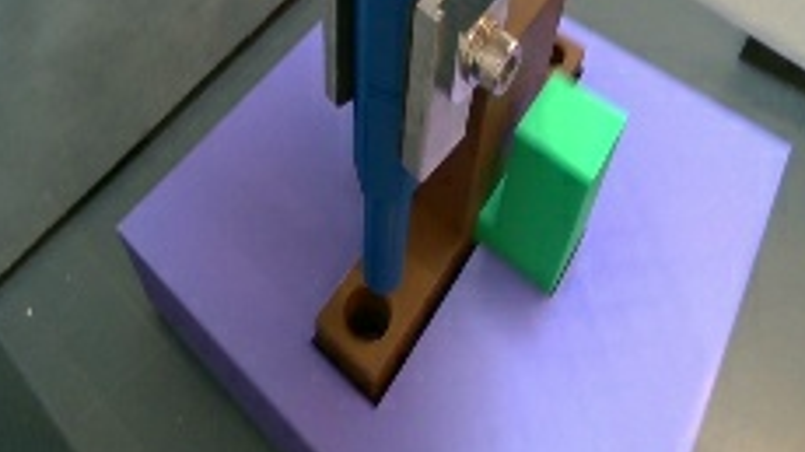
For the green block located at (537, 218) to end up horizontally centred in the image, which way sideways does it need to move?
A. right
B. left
B.
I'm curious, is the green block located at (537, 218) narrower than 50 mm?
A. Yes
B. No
A.
